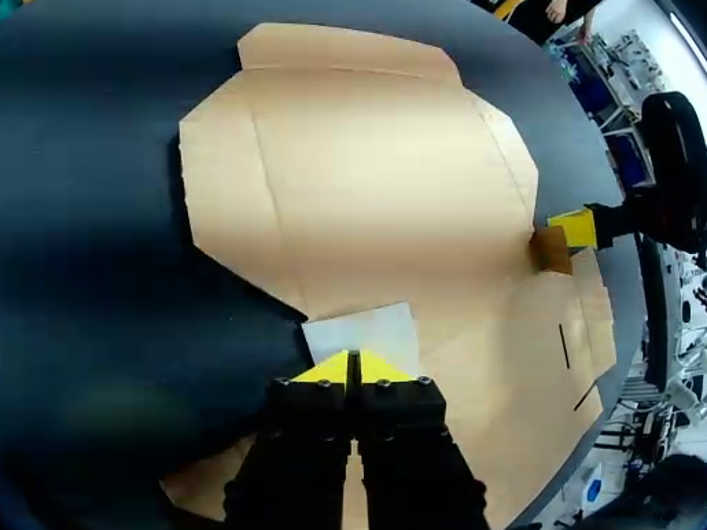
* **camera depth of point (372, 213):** 140 millimetres
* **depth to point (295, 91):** 136 millimetres
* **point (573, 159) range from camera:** 284 millimetres
